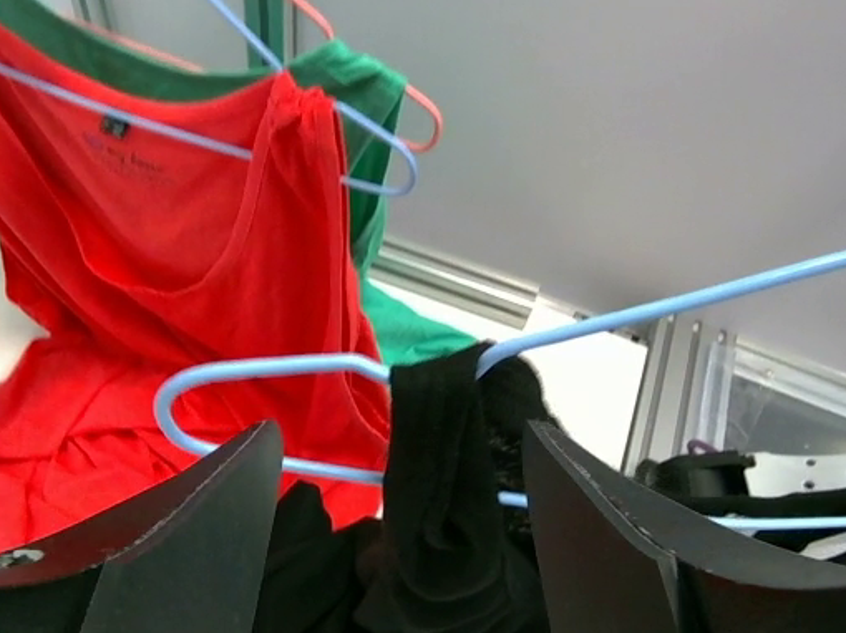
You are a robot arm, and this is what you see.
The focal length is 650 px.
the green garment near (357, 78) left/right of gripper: Left.
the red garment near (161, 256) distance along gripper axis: 27.3 centimeters.
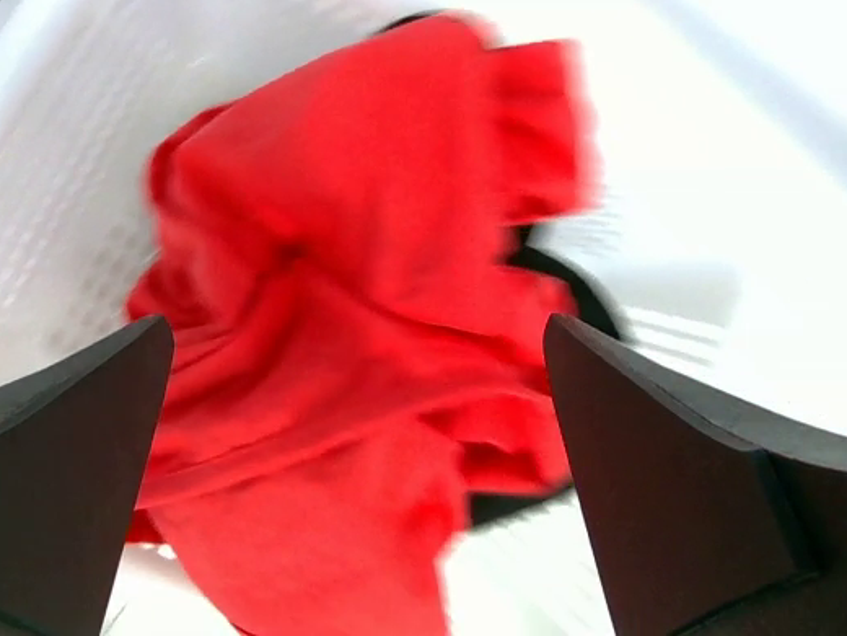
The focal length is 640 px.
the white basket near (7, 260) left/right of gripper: Left.
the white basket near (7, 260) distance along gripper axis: 10.7 centimeters.
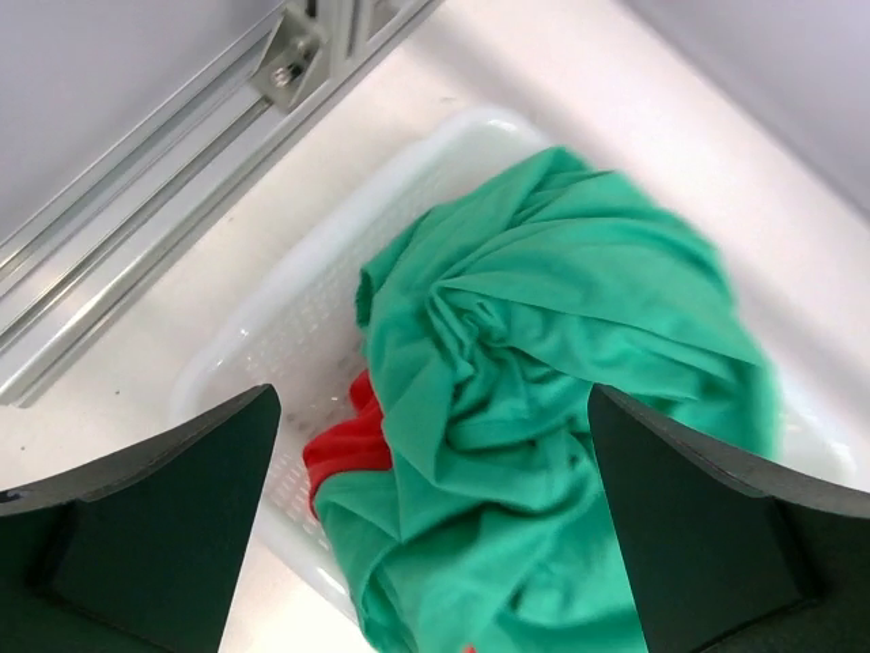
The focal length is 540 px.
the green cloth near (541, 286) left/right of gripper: Right.
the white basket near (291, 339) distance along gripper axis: 11.0 centimeters.
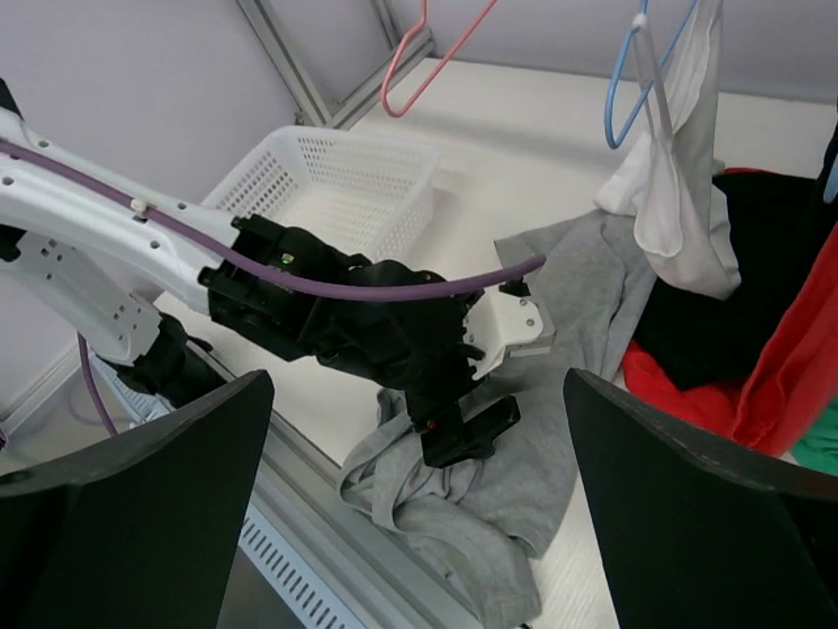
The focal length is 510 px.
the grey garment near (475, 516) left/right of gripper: Right.
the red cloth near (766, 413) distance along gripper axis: 10.2 centimeters.
